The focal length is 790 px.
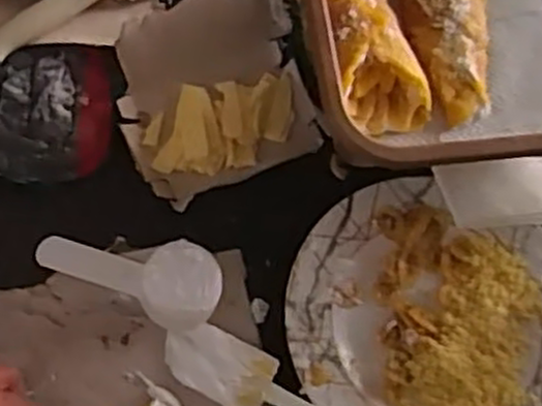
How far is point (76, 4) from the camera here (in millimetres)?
650

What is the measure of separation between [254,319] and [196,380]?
6.6 centimetres

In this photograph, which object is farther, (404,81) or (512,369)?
(512,369)

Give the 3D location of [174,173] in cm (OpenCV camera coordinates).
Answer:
(-7.9, -2.4, 63.5)

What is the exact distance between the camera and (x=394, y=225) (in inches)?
25.46

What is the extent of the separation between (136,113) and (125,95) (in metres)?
0.017

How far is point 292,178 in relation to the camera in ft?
2.145

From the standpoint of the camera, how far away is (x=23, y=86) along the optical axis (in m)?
0.629

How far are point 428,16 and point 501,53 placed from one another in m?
0.065

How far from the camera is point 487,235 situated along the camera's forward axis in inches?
25.84

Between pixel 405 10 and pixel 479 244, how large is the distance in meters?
0.193

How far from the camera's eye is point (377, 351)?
0.621m

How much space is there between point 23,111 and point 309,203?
0.247 m

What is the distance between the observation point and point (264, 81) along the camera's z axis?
66.2 centimetres

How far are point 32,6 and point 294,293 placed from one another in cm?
31.9

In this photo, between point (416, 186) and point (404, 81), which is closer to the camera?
point (404, 81)

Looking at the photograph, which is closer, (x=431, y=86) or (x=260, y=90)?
(x=431, y=86)

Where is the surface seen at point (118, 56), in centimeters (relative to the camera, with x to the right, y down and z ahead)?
(-12.6, -12.2, 63.8)

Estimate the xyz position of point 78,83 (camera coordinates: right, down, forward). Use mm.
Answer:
(-161, -100, 640)

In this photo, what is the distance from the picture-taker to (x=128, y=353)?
1.941 ft

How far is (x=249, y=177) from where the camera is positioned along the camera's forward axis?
2.115ft
